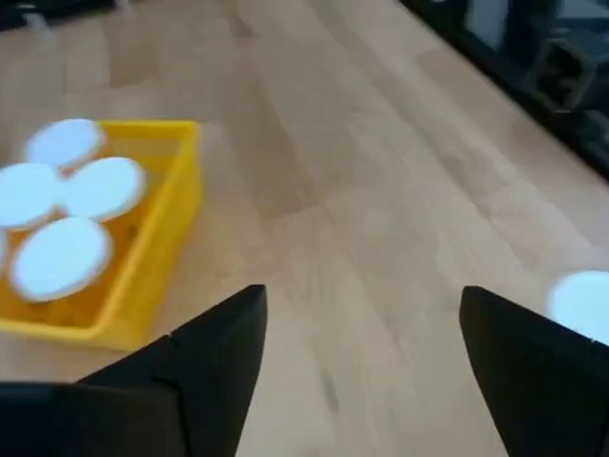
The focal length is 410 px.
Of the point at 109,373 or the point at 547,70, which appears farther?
the point at 547,70

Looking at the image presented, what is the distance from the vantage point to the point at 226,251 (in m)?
0.275

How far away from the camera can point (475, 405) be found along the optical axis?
20.1cm

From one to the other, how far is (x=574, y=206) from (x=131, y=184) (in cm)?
27.6

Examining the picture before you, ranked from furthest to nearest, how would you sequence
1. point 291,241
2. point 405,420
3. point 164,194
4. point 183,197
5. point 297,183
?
1. point 297,183
2. point 291,241
3. point 183,197
4. point 164,194
5. point 405,420

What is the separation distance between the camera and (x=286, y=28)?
0.449m

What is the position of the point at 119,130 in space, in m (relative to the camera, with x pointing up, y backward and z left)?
(0.066, -0.279, 0.124)

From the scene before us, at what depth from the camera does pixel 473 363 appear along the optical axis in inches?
3.70

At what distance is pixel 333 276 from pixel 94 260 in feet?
0.435

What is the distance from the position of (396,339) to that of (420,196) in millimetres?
108

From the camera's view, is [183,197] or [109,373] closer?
[109,373]

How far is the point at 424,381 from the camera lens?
0.211m

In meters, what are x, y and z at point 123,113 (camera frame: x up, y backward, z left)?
(0.106, -0.384, 0.167)

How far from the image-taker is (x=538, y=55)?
313 mm

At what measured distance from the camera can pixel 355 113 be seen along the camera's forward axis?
0.348 meters

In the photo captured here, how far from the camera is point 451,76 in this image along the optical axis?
36.7cm

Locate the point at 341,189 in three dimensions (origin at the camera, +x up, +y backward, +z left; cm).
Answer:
(2.8, -29.8, -2.7)

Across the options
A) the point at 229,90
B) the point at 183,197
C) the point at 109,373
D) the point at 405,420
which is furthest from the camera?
the point at 229,90

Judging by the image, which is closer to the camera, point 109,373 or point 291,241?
point 109,373

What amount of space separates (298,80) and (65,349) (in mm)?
288

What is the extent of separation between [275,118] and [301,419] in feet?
0.798

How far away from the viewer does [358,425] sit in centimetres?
20.2

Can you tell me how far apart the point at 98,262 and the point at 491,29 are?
1.345 ft
